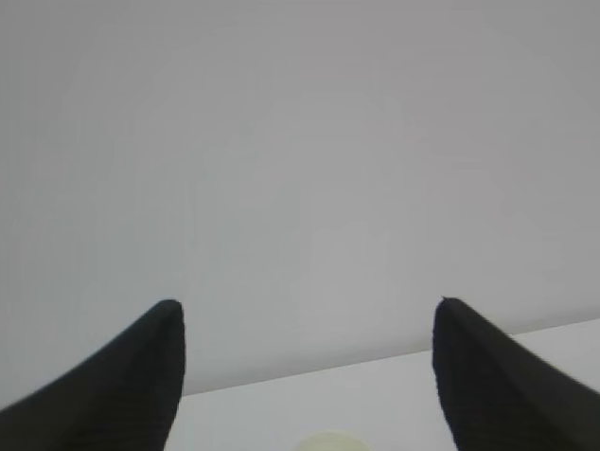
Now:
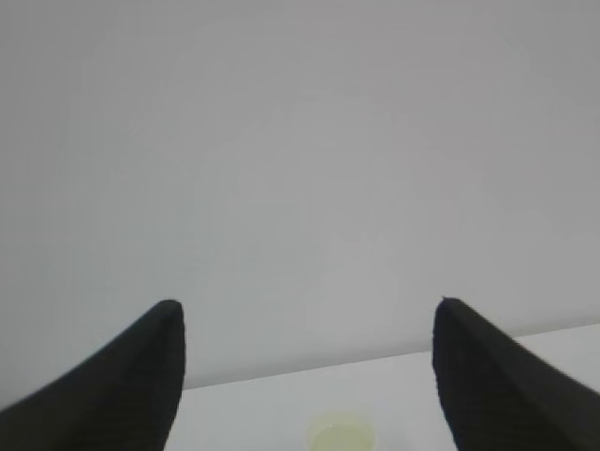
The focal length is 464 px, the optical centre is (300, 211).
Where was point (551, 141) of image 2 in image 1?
[584, 100]
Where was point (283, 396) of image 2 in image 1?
[263, 416]
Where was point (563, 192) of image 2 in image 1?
[596, 163]
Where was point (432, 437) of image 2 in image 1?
out of view
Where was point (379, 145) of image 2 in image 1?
[377, 105]
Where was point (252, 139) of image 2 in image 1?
[216, 98]
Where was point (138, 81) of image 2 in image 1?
[64, 20]
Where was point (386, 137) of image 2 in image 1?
[385, 96]
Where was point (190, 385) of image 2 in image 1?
hidden
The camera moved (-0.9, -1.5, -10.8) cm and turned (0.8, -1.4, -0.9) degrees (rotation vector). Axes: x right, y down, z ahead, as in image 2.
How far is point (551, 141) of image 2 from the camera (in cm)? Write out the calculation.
In image 1: (584, 100)
Lens distortion: small
With the camera's turn undone = (584, 100) rotated by (-0.8, 1.4, 0.9) degrees = (601, 110)
Parallax in x = 601 - 551 = 50 px
Pixels from centre = 601 - 300 = 301 px
Depth = (focal length * move right - pixels from centre * move ahead) / parallax = (464 * (-0.9) - 301 * (-10.8)) / 50 = (-417.6 - (-3250.8)) / 50 = 2833.2 / 50 = 56.7 cm
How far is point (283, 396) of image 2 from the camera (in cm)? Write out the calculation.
In image 1: (263, 416)
Lens distortion: small
With the camera's turn undone = (263, 416) rotated by (-0.8, 1.4, 0.9) degrees = (271, 423)
Parallax in y = 423 - 396 = 27 px
Pixels from centre = 423 - 211 = 212 px
Depth = (focal length * move down - pixels from centre * move ahead) / parallax = (464 * (-1.5) - 212 * (-10.8)) / 27 = (-696 - (-2289.6)) / 27 = 1593.6 / 27 = 59.0 cm
